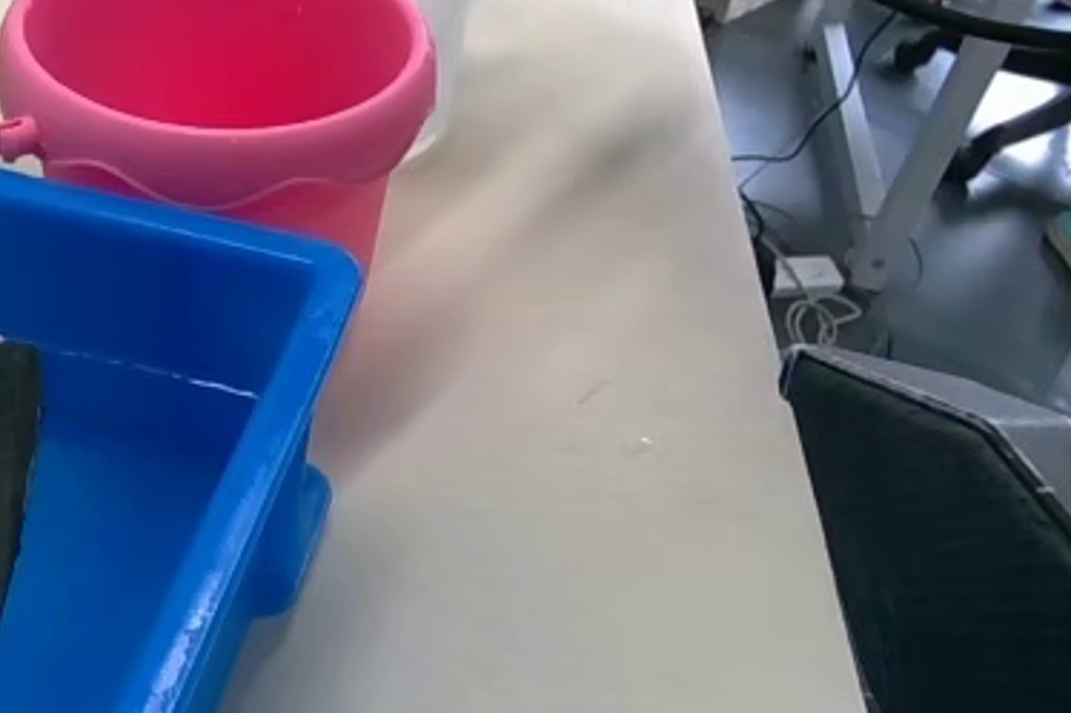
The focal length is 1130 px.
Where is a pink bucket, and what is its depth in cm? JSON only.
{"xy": [233, 73], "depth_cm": 34.6}
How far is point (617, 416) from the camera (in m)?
0.338
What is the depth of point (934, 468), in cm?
7.6
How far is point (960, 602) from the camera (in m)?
0.072
